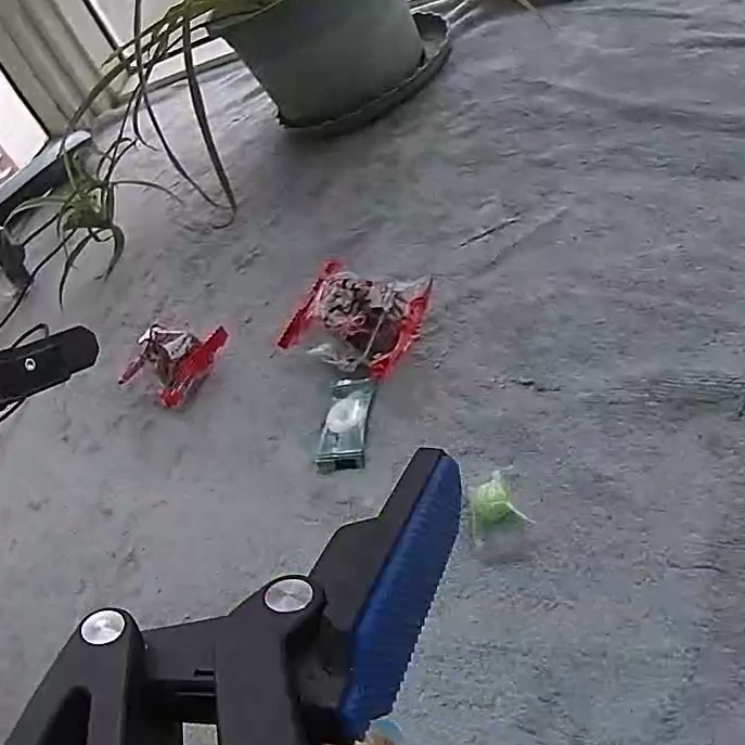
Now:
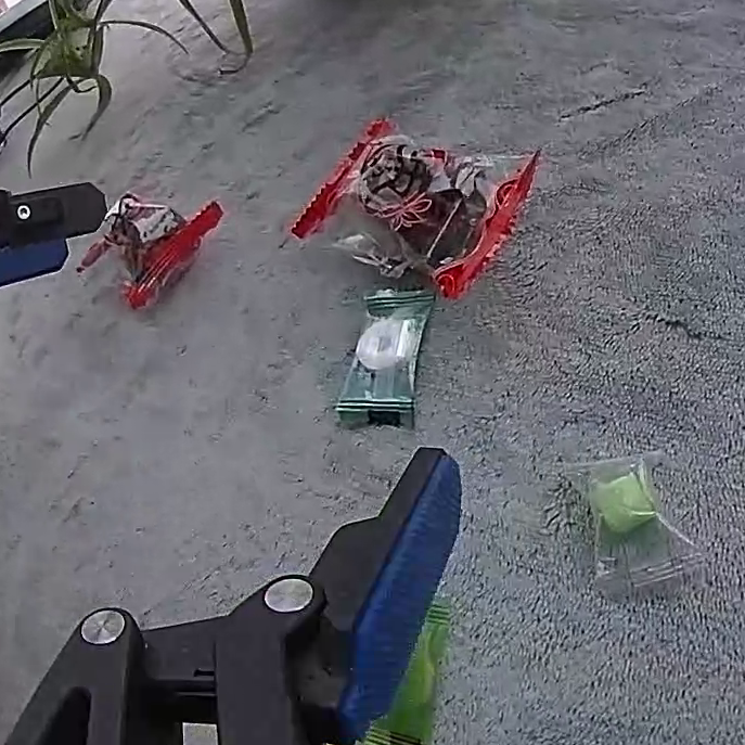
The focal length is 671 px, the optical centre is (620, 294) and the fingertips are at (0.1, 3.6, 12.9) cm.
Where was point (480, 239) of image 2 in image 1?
[399, 339]
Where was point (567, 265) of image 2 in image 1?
[460, 351]
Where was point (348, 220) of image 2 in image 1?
[315, 335]
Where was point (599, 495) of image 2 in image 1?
[476, 498]
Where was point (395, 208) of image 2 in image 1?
[343, 323]
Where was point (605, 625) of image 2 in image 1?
[483, 581]
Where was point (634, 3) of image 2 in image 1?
[514, 147]
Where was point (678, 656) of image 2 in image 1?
[530, 598]
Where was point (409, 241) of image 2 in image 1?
[354, 345]
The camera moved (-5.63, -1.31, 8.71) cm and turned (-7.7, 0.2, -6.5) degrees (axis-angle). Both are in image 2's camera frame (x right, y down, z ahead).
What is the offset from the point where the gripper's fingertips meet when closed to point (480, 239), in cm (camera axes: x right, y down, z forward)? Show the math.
Match in image 1: (399, 339)
Lens distortion: too large to triangulate
Depth by eye ≈ 19.4 cm
Right of the camera = (x − centre x) × depth ÷ focal length = (480 − 620) × 19.4 ÷ 671 = -4.0 cm
Down from the camera = (y − centre y) × depth ÷ focal length = (239 − 294) × 19.4 ÷ 671 = -1.6 cm
From the fingertips = (right, down, depth) − fingertips = (-4.0, -1.6, 19.4) − (0.1, 3.6, 12.9) = (-4.1, -5.2, 6.5) cm
Is that point where the fingertips would close? no
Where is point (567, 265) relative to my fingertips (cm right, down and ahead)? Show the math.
Match in image 1: (460, 351)
Lens distortion: small
Without the rotation = (460, 351) rotated by (7.7, -0.2, 6.5) degrees = (457, 242)
Shift in x = 457 − 567 = -110 px
Pixels from centre = 457 − 620 = -163 px
Depth = (focal length × move right − pixels from centre × move ahead) ÷ shift = (671 × (-5.63) − (-163) × 8.71) ÷ (-110) = (-3777.73 − (-1419.73)) ÷ (-110) = -2358 ÷ (-110) = 21.4 cm
Right of the camera = (x − centre x) × depth ÷ focal length = (567 − 620) × 21.4 ÷ 671 = -1.7 cm
Down from the camera = (y − centre y) × depth ÷ focal length = (265 − 294) × 21.4 ÷ 671 = -0.9 cm
From the fingertips = (right, down, depth) − fingertips = (-1.7, -0.9, 21.4) − (0.1, 3.6, 12.9) = (-1.8, -4.5, 8.5) cm
Is that point where the fingertips would close? no
